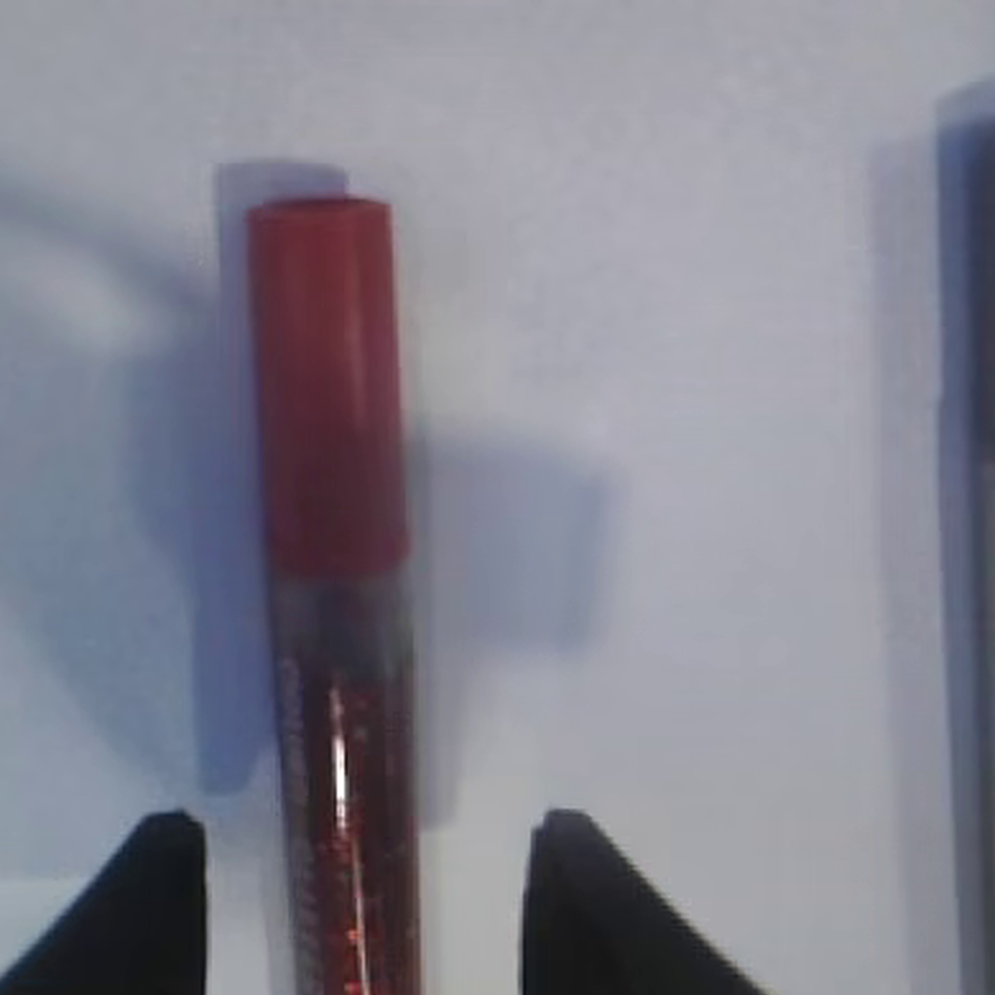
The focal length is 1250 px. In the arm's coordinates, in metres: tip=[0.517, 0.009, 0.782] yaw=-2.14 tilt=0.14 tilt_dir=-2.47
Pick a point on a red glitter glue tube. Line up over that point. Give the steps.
Red glitter glue tube: pixel (345, 766)
Where the gripper would land: (361, 869)
Error right in the picture ≈ -0.001 m
Error up in the picture ≈ 0.011 m
Picture right, in the arm's axes = (cos(yaw), sin(yaw)) = (cos(-2.14), sin(-2.14)) = (-0.539, -0.842)
Picture up, in the arm's axes = (-sin(yaw), cos(yaw)) = (0.842, -0.539)
Move = error right × picture right + error up × picture up = -0.001 × (-0.539, -0.842) + 0.011 × (0.842, -0.539) = (0.010, -0.005) m
New position = tip + move = (0.517, 0.009) + (0.010, -0.005) = (0.527, 0.004) m
Distance to move = √(0.010² + (-0.005)²) = 0.011 m
Already lined up (within 0.02 m)? 0.011 < 0.02, so yes
